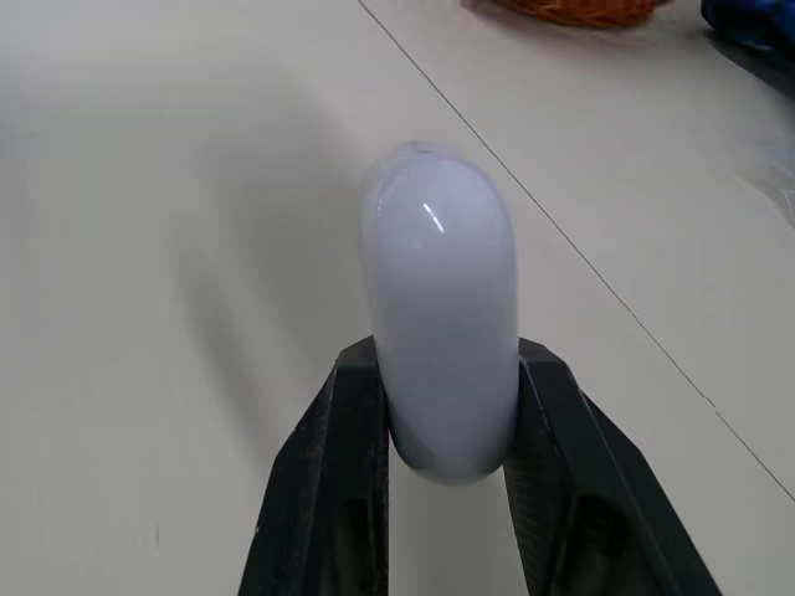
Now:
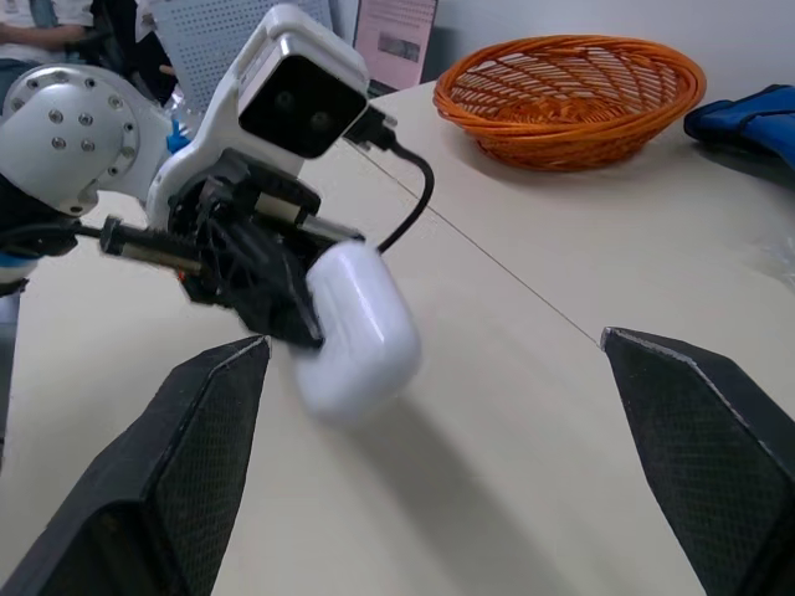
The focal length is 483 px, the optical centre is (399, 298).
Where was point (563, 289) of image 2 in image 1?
[524, 153]
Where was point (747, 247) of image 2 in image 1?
[742, 155]
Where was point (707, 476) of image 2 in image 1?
on the gripper
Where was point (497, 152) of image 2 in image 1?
out of view
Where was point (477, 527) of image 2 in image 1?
hidden
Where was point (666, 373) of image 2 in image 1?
on the gripper
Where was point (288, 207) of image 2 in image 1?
out of view
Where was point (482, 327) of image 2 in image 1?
hidden
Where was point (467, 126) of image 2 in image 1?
out of view
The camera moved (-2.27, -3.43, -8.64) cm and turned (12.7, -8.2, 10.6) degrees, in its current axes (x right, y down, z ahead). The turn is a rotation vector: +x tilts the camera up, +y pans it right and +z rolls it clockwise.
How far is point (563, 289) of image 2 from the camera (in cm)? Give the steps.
Match in image 1: (524, 153)
Lens distortion: small
With the camera's turn undone = (524, 153) rotated by (-12.7, 8.2, -10.6) degrees = (574, 233)
Disparity in y = 233 − 289 = -56 px
Pixels from centre = 233 − 298 = -65 px
Depth = (focal length × move down − pixels from centre × move ahead) / disparity = (483 × (-3.43) − (-65) × (-8.64)) / (-56) = (-1656.69 − 561.6) / (-56) = -2218.29 / (-56) = 39.6 cm
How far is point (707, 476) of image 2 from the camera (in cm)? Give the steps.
Match in image 1: it moves with the camera, so can't triangulate
Depth ≈ 7.0 cm
